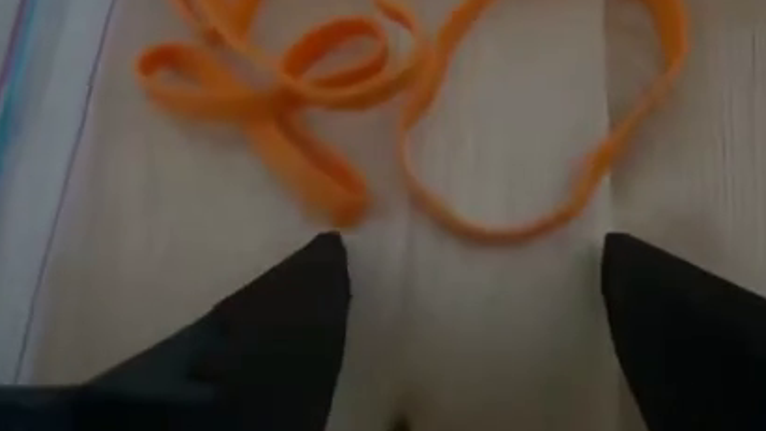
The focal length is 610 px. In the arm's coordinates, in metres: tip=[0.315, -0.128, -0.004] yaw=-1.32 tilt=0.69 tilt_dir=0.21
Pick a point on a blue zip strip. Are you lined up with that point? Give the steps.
Blue zip strip: at (4, 124)
Where the gripper would land if it went straight down: (482, 263)
Error right in the picture ≈ -0.091 m
Error up in the picture ≈ 0.025 m
Picture right, in the arm's axes = (cos(yaw), sin(yaw)) = (cos(-1.32), sin(-1.32)) = (0.248, -0.969)
Picture up, in the arm's axes = (-sin(yaw), cos(yaw)) = (0.969, 0.248)
Move = error right × picture right + error up × picture up = -0.091 × (0.248, -0.969) + 0.025 × (0.969, 0.248) = (0.002, 0.094) m
Target = tip + move = (0.315, -0.128) + (0.002, 0.094) = (0.317, -0.034) m
Length of the move = √(0.002² + 0.094²) = 0.094 m
Lined up (within 0.02 m)? 0.094 ≥ 0.02, so no
